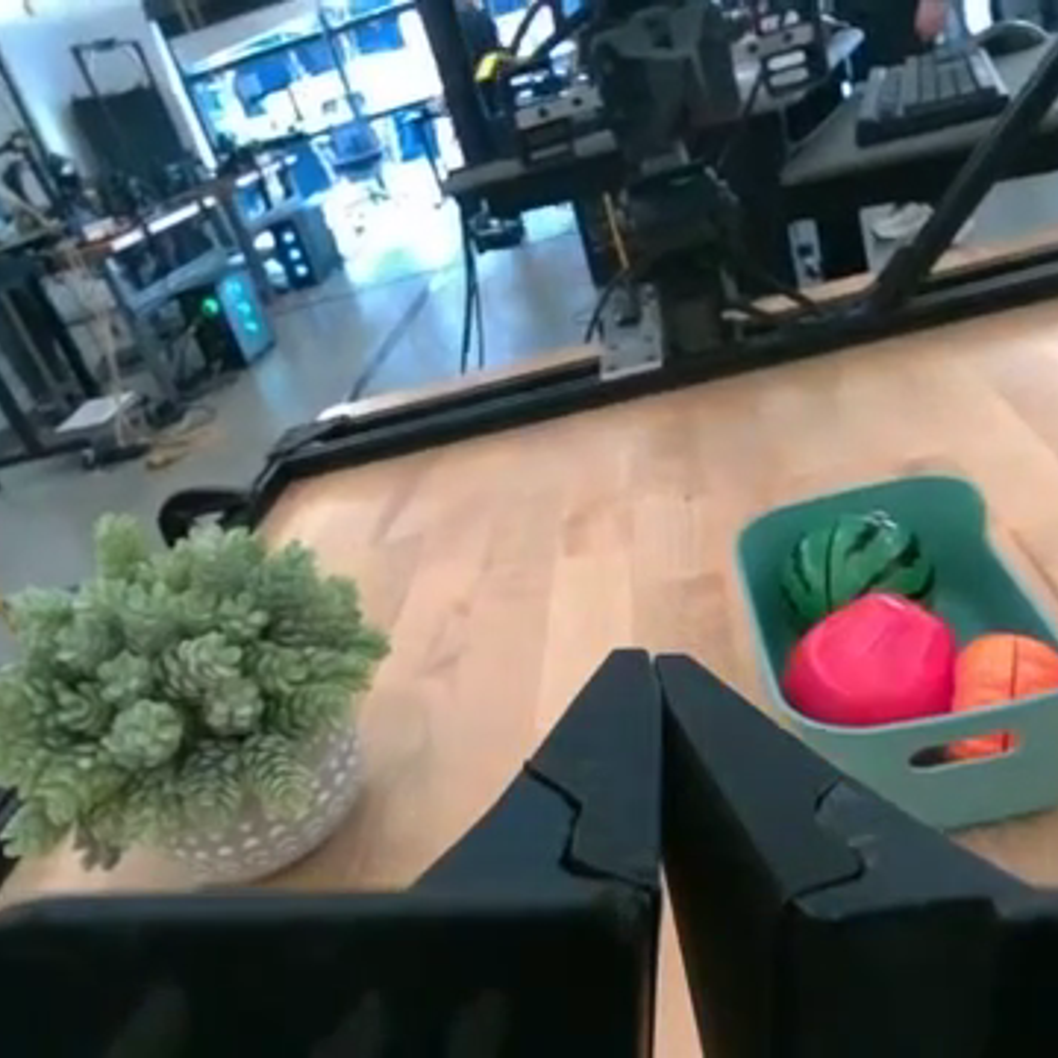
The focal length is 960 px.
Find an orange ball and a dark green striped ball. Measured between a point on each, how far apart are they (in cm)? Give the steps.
Orange ball: at (1009, 665), depth ≈ 30.7 cm
Dark green striped ball: at (856, 556), depth ≈ 36.5 cm
Gap across the image ≈ 4.8 cm
Depth gap = 36.5 - 30.7 = 5.8 cm
Distance = √(gap across the image² + depth gap²) = √(4.8² + 5.8²) = 7.5 cm
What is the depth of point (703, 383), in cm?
72.8
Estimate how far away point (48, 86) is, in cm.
422.9
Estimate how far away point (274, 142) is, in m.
4.505
